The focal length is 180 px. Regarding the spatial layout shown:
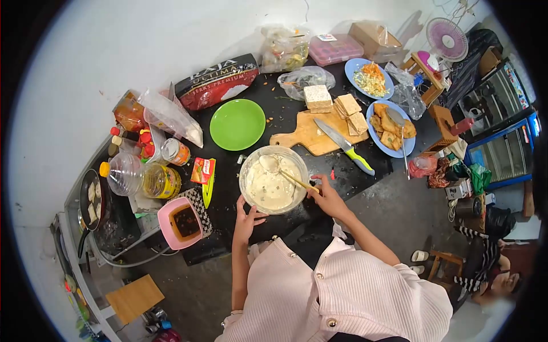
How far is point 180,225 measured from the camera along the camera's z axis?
0.48m

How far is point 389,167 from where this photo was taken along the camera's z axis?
1.726 ft

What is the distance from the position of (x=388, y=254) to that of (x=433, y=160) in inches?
64.43

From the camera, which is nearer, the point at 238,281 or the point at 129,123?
the point at 238,281

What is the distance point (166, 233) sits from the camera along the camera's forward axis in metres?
0.44

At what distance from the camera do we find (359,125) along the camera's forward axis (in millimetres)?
501

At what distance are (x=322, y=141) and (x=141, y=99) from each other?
0.52 metres

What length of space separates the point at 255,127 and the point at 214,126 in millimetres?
134

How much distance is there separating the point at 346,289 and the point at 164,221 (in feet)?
1.71

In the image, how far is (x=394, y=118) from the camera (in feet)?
1.63

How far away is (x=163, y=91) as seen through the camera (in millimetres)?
426

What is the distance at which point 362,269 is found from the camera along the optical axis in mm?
201

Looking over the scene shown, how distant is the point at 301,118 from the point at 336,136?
126mm

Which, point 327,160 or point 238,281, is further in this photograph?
point 327,160

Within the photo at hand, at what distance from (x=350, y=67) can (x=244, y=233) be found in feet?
2.35

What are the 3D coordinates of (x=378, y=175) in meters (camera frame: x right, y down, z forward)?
(0.344, -0.001, 0.527)

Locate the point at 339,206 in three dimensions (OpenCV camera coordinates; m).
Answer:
(0.143, 0.071, 0.382)

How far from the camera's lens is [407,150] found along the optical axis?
505mm

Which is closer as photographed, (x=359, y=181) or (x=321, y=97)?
(x=321, y=97)

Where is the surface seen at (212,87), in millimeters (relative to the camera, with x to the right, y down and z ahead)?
(-218, -290, 499)

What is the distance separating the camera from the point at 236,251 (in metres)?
0.39
